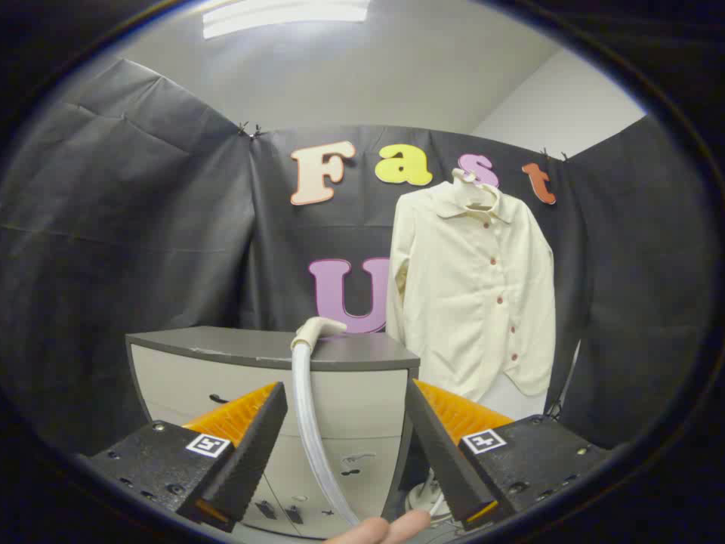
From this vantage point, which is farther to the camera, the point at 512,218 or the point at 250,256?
the point at 250,256

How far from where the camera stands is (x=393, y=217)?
0.89m

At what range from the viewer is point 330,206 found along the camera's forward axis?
2.880 feet

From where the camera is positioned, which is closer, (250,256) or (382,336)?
(382,336)

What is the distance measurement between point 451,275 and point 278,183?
0.75 m

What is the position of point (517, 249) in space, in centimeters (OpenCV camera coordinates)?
(38.8, -6.8, 53.1)

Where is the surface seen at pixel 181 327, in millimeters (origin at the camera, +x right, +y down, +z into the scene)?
(-497, 171, 533)

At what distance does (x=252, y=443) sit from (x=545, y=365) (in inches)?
25.23

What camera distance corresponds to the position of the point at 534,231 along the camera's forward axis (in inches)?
21.89

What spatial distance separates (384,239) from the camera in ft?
2.86

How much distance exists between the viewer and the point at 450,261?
51.3 cm

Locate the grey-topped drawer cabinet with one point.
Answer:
[255, 347]

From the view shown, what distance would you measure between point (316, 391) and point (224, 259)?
58.3 centimetres

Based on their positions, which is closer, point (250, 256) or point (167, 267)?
point (167, 267)

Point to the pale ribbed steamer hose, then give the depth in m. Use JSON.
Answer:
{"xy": [308, 408], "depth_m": 0.232}

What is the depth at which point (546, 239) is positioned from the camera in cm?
90.6

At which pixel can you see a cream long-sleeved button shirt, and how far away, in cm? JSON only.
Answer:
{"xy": [475, 295], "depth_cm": 49.2}

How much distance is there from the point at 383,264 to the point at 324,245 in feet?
0.73

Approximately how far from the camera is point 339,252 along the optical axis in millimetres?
864

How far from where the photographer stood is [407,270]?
513mm
